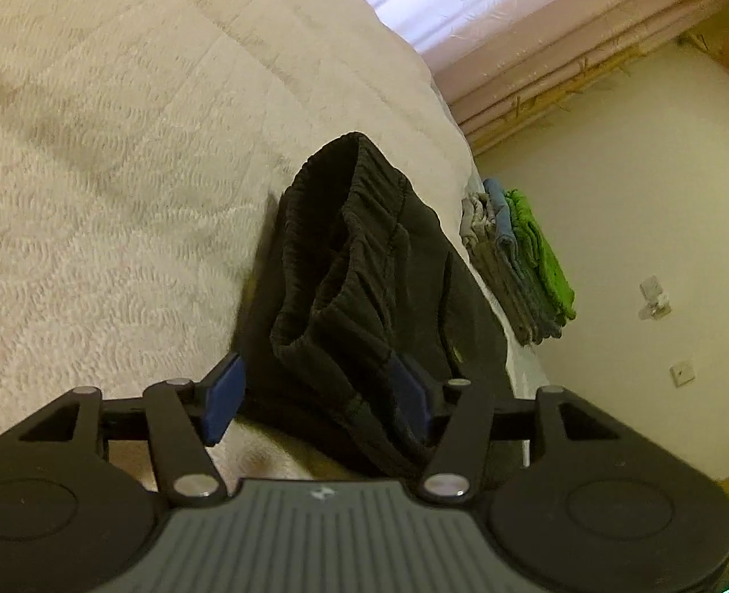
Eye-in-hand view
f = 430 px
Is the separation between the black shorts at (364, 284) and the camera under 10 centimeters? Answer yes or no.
No

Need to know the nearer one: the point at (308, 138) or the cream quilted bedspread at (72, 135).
The cream quilted bedspread at (72, 135)

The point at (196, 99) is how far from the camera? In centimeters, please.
26.2 centimeters

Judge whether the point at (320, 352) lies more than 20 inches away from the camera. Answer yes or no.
No

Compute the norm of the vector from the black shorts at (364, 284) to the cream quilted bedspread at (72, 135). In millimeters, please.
163 millimeters

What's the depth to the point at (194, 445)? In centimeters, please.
7.2 centimeters

